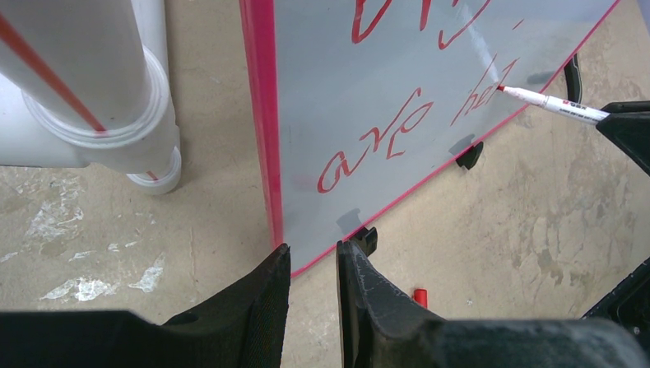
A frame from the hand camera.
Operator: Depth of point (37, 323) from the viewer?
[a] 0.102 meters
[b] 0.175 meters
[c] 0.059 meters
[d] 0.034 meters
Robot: d
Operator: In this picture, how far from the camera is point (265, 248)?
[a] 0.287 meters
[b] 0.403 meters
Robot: a
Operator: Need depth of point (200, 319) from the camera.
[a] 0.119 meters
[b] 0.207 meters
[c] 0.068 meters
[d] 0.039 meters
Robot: c
